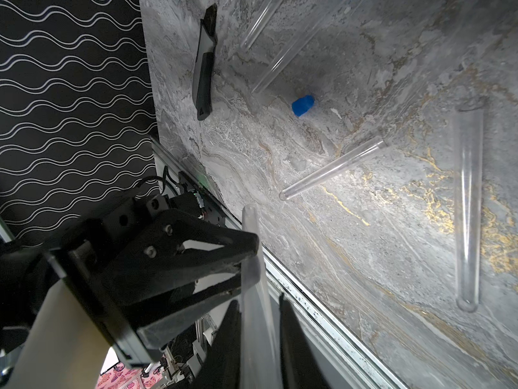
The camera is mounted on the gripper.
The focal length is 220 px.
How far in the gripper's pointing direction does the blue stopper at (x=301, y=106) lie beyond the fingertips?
About 18.3 cm
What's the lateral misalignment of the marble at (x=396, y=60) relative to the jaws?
Right by 10.1 cm
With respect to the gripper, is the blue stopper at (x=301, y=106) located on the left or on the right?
Right
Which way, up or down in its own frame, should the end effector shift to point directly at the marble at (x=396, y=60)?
Up
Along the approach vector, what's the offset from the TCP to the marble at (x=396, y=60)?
About 13.3 cm
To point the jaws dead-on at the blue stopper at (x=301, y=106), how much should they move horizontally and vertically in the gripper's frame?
Right by 3.7 cm / up by 5.9 cm
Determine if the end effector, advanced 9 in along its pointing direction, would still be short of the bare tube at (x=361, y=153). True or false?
False
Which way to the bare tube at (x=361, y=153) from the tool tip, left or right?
Right
